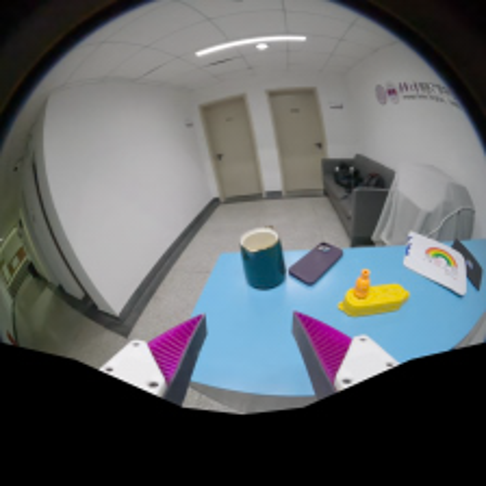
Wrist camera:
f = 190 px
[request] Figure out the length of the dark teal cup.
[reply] 14.9 cm
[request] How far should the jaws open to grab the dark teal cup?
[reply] 8.7 cm
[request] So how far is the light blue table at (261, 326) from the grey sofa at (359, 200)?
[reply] 163.0 cm
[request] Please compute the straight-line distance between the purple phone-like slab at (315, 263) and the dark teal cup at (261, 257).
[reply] 17.0 cm
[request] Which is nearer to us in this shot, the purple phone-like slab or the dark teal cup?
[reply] the dark teal cup
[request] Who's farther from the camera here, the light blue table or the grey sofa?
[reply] the grey sofa
